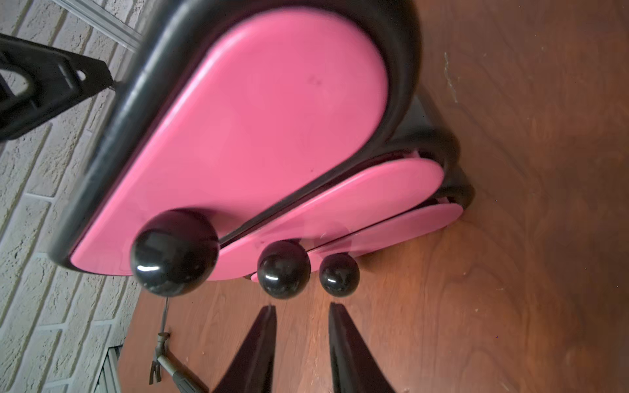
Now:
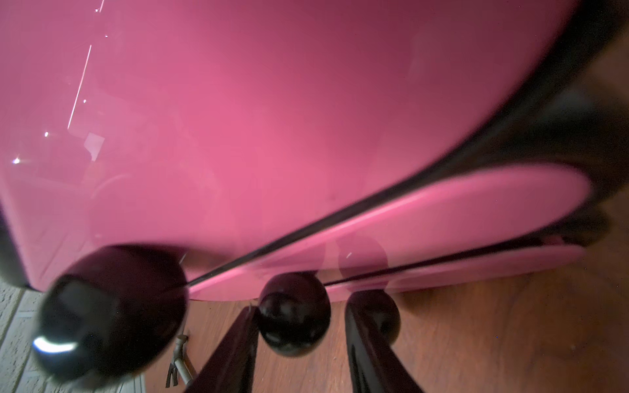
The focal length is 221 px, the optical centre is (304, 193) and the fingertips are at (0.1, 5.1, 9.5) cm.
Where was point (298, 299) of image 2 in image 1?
[287, 257]
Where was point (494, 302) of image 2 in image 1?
[421, 253]
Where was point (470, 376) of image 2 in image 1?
[408, 307]
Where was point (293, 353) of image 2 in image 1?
[284, 295]
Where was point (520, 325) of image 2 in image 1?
[436, 266]
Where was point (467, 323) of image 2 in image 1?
[405, 271]
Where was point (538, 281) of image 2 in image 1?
[446, 235]
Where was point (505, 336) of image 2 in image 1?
[428, 275]
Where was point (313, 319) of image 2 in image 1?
[298, 271]
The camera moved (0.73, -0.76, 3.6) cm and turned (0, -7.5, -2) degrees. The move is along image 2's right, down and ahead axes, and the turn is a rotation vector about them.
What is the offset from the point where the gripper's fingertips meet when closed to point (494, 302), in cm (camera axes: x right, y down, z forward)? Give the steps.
In image 1: (421, 253)
Lens distortion: small
Without the rotation = (421, 253) rotated by (0, 7.5, 2) degrees = (459, 263)
Parallax in y = 263 - 302 = -39 px
Pixels from centre = 263 - 193 = 70 px
Depth = (focal length · move down - pixels from centre · move ahead) / parallax = (221 · (-0.76) - 70 · 3.6) / (-39) = (-167.96 - 252) / (-39) = -419.96 / (-39) = 10.8 cm
Right of the camera ≈ 9.3 cm
Down from the camera ≈ 5.0 cm
Offset = (right, down, depth) - fingertips = (9.3, 5.0, 10.8) - (0.1, 5.1, 9.5) = (9.2, -0.1, 1.3) cm
Between the fingers? no
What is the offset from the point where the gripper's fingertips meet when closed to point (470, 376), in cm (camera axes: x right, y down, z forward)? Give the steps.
In image 1: (408, 307)
Lens distortion: small
Without the rotation = (408, 307) rotated by (0, 7.5, 2) degrees = (441, 320)
Parallax in y = 320 - 376 = -56 px
Pixels from centre = 320 - 193 = 127 px
Depth = (focal length · move down - pixels from centre · move ahead) / parallax = (221 · (-0.76) - 127 · 3.6) / (-56) = (-167.96 - 457.2) / (-56) = -625.16 / (-56) = 11.2 cm
Right of the camera ≈ 8.5 cm
Down from the camera ≈ 8.7 cm
Offset = (right, down, depth) - fingertips = (8.5, 8.7, 11.2) - (0.1, 5.1, 9.5) = (8.4, 3.6, 1.7) cm
Between the fingers? no
